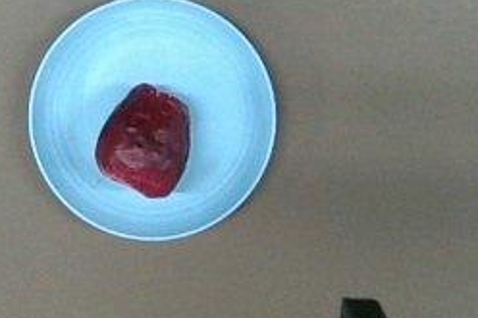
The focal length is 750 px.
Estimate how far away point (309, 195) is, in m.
0.632
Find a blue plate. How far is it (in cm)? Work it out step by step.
Position in the image: (222, 76)
Edge pixels: (27, 119), (276, 119)
Span in the image = 276 − 27 = 249 px
Real span ≈ 20.1 cm
Depth = focal length × real span / span in the image = 750 × 20.1 / 249 = 60.5 cm
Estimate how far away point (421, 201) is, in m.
0.631
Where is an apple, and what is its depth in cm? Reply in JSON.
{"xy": [145, 139], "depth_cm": 54.1}
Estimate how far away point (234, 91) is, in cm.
61.2
